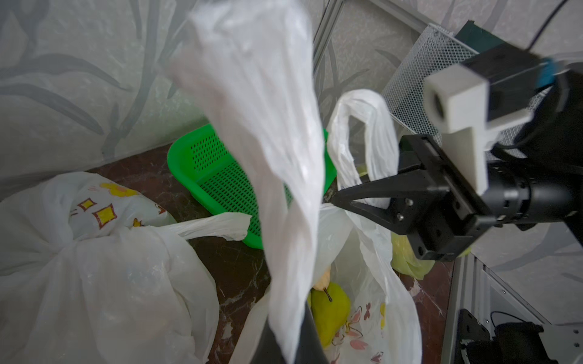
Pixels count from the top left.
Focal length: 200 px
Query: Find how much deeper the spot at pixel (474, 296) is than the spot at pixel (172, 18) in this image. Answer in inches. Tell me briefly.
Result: Approximately 7.4 inches.
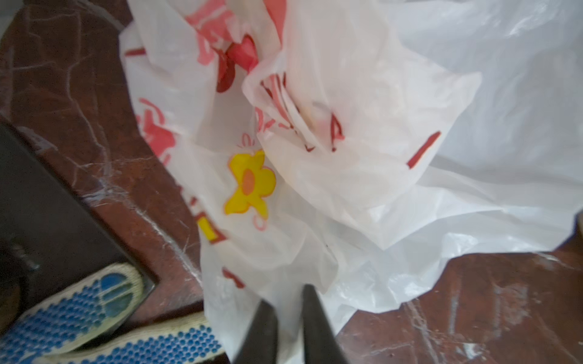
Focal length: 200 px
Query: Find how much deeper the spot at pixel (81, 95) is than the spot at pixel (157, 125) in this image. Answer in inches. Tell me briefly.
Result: Approximately 2.8 inches.
